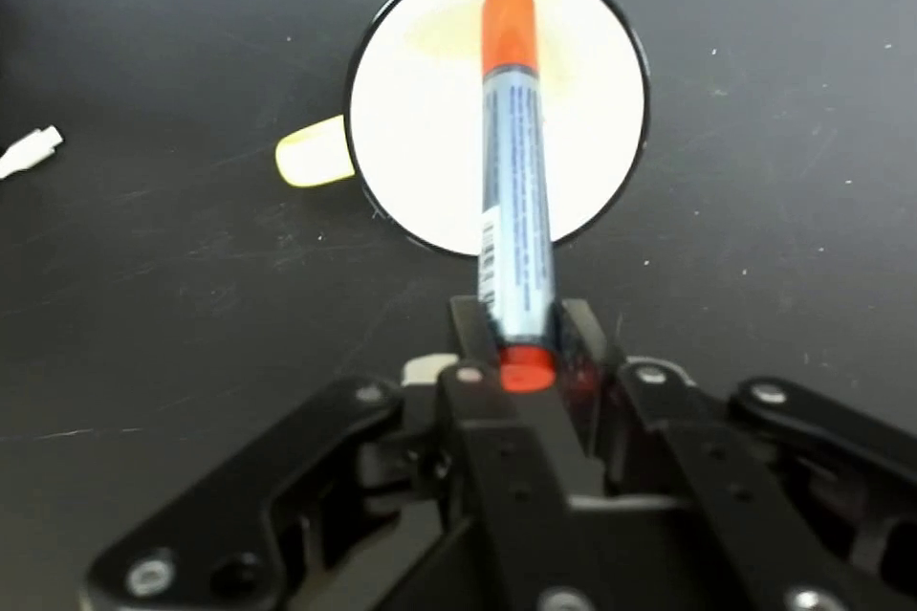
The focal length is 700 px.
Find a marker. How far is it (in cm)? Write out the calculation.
Pixel: (516, 181)
Edges: (482, 188), (546, 188)
Apparent size = 546 - 482 = 64 px
Real size: about 1.7 cm
Distance from the camera = focal length * real size / apparent size = 700 * 1.7 / 64 = 18.6 cm
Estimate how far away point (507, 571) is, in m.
0.07
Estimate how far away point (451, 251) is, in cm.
23.6
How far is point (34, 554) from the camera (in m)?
0.41
